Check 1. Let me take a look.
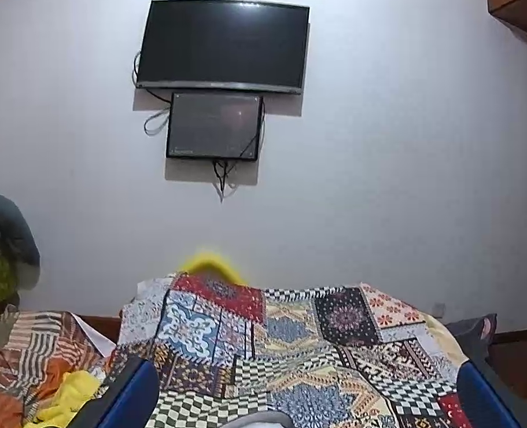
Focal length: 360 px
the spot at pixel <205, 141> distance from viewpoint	148 cm
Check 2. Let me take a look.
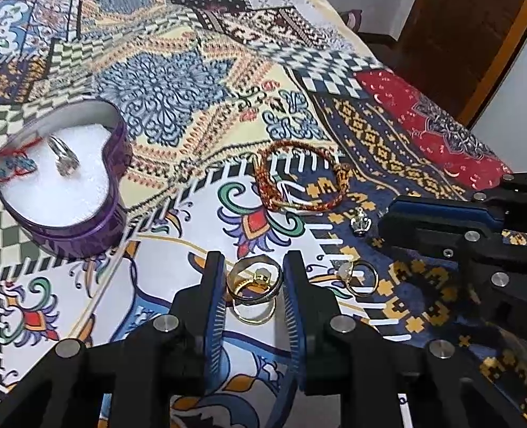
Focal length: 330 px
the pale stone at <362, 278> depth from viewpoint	15 cm
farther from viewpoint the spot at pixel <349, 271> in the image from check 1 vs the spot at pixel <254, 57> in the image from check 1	the spot at pixel <349, 271> in the image from check 1
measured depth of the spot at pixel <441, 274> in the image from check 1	170 cm
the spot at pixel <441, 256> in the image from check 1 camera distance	169 cm
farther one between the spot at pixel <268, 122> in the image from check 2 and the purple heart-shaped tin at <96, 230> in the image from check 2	the spot at pixel <268, 122> in the image from check 2
